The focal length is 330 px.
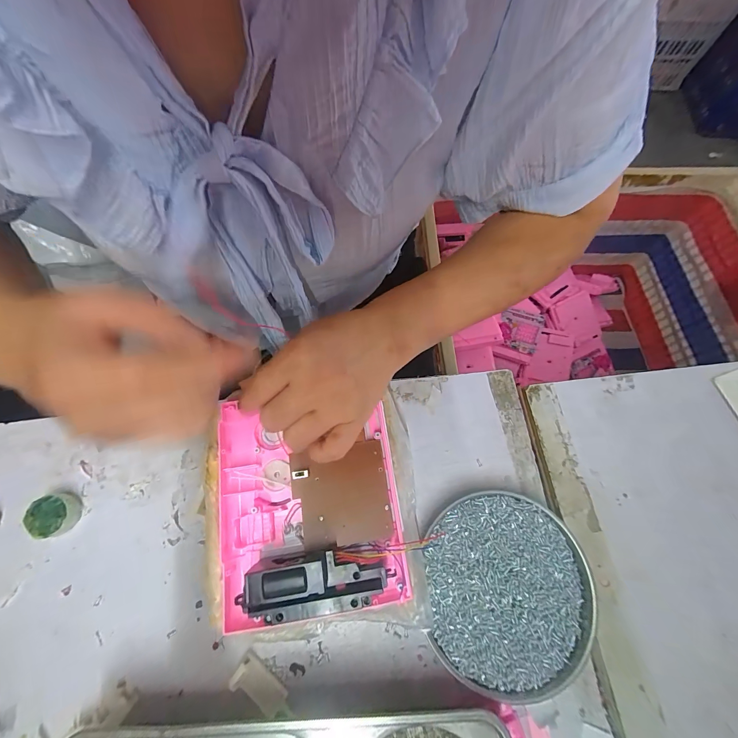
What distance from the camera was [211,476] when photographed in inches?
10.06

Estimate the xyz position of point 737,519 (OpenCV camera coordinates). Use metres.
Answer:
(0.314, 0.129, 0.280)

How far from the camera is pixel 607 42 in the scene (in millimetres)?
182

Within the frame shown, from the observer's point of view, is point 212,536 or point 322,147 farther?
point 212,536

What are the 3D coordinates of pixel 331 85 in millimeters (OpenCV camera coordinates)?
(-19, -139, 161)

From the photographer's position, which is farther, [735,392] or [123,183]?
[735,392]

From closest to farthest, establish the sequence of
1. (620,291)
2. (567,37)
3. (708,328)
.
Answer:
(567,37) < (708,328) < (620,291)

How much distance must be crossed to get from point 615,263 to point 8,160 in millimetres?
1459

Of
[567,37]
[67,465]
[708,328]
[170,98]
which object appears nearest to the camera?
[170,98]

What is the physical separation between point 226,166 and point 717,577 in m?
0.463

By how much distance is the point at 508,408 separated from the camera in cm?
32.3

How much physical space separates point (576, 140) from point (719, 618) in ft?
1.240

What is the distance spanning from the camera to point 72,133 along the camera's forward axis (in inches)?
5.88

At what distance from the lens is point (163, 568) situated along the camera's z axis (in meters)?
0.271

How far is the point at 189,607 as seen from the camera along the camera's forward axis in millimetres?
261

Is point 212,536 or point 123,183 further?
point 212,536

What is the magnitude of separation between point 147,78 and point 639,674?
47.6cm

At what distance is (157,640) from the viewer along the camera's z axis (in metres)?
0.253

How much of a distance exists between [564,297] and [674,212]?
31.6 centimetres

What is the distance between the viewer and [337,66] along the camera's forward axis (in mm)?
155

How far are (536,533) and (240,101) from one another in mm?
348

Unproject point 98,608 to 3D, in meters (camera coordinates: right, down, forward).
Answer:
(-0.213, 0.189, 0.259)

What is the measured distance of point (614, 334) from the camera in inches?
44.65
